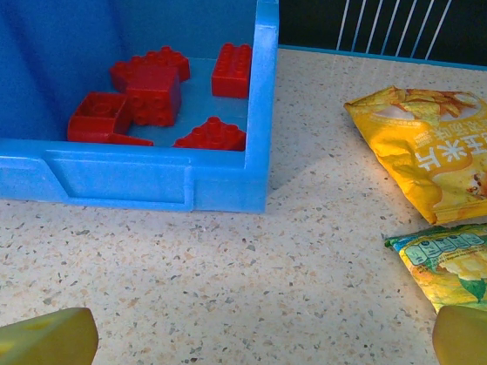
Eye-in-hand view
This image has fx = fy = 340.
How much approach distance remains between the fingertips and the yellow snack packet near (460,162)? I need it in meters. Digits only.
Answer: 0.155
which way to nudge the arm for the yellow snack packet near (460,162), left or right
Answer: right
